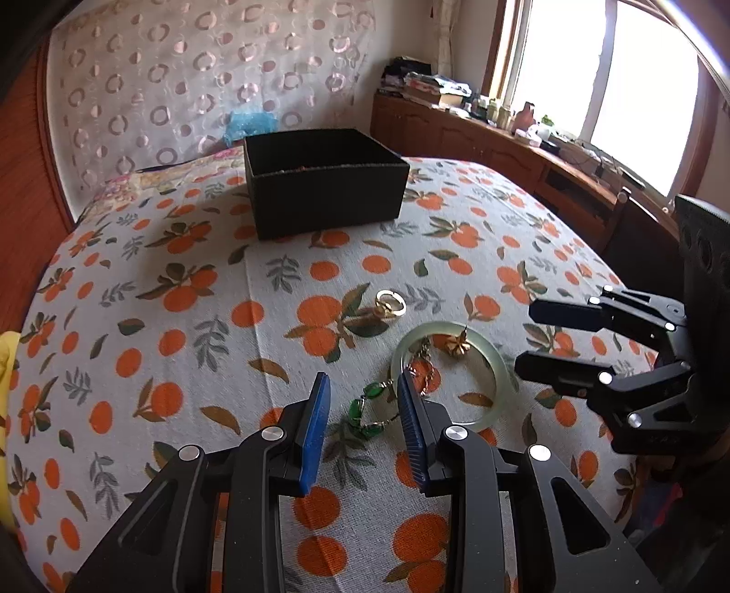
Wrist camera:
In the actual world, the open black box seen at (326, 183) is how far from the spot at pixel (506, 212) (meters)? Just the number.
0.24
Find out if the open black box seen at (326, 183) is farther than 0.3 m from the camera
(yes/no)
no
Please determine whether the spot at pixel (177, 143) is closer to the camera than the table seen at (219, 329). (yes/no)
no
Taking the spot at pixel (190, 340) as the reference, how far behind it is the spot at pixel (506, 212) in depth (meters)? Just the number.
0.17
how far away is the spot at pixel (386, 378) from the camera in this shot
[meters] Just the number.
0.15
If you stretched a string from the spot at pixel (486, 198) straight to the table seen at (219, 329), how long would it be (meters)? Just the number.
0.34
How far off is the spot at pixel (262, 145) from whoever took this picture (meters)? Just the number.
0.25
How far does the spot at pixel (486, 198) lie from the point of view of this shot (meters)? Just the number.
0.33
